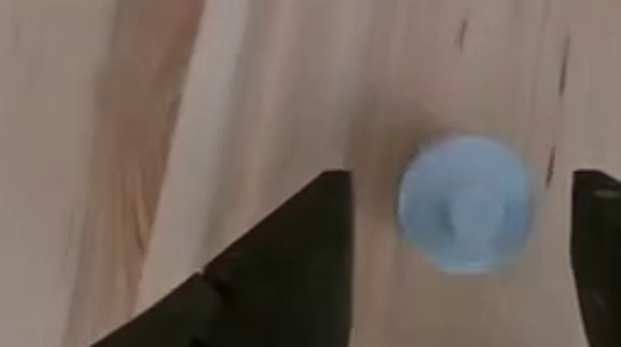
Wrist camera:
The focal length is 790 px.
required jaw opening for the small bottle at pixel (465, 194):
2cm.
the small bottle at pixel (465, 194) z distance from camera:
12cm.
